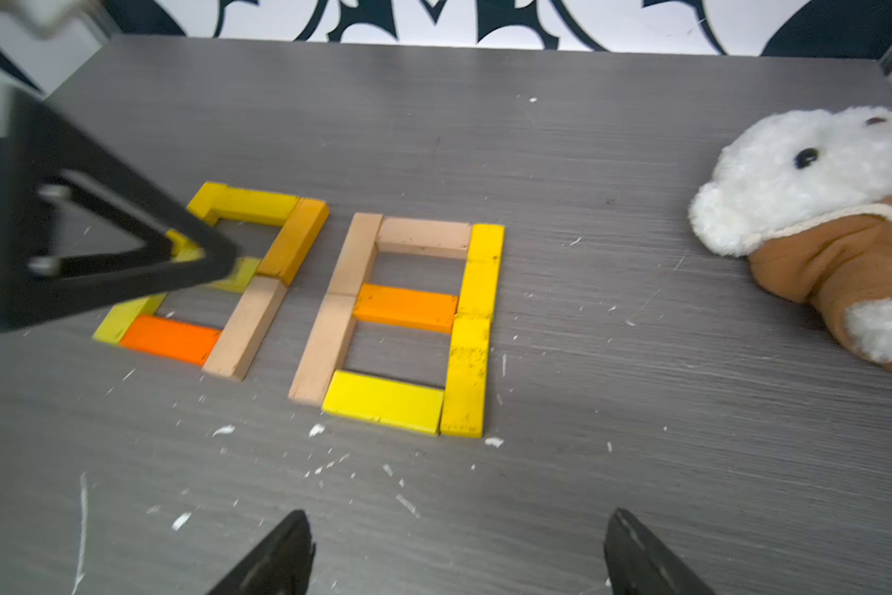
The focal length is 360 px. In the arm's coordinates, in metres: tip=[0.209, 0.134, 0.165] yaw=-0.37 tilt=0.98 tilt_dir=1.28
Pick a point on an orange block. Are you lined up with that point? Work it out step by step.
Orange block: pixel (397, 307)
Going straight down, the gripper lands at: (497, 532)
Error right in the image: about -0.078 m
Error up in the image: about 0.153 m
Image right, in the arm's axes = (cos(yaw), sin(yaw)) = (cos(-0.37), sin(-0.37)) = (0.932, -0.362)
Image up, in the arm's axes = (-sin(yaw), cos(yaw)) = (0.362, 0.932)
Move = error right * image right + error up * image up = -0.078 * (0.932, -0.362) + 0.153 * (0.362, 0.932) = (-0.017, 0.171) m
New position = tip + move = (0.209, 0.134) + (-0.017, 0.171) = (0.192, 0.305) m
Length of the move = sqrt((-0.017)^2 + 0.171^2) = 0.172 m
Lined up (within 0.02 m)? 0.172 >= 0.02, so no
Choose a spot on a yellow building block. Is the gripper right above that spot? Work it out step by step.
Yellow building block: pixel (241, 205)
Going straight down, the gripper lands at: (497, 532)
Error right in the image: about -0.254 m
Error up in the image: about 0.275 m
Image right, in the arm's axes = (cos(yaw), sin(yaw)) = (cos(-0.37), sin(-0.37)) = (0.932, -0.362)
Image up, in the arm's axes = (-sin(yaw), cos(yaw)) = (0.362, 0.932)
Move = error right * image right + error up * image up = -0.254 * (0.932, -0.362) + 0.275 * (0.362, 0.932) = (-0.137, 0.348) m
New position = tip + move = (0.209, 0.134) + (-0.137, 0.348) = (0.072, 0.482) m
Length of the move = sqrt((-0.137)^2 + 0.348^2) = 0.374 m
Lined up (within 0.02 m)? 0.374 >= 0.02, so no
